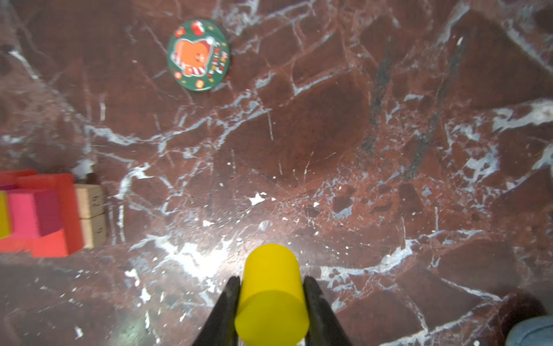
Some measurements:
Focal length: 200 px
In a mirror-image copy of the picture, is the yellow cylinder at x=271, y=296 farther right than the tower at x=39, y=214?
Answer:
no
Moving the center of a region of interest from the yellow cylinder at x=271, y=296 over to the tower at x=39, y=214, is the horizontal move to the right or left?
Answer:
left
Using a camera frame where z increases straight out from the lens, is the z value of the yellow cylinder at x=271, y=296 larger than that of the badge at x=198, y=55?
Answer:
no
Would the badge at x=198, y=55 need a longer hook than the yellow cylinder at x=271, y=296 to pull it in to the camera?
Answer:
yes
